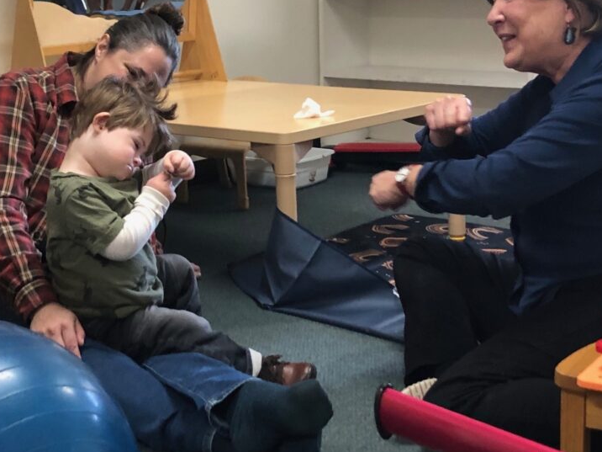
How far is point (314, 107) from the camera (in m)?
2.754
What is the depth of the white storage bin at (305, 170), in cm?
403.5
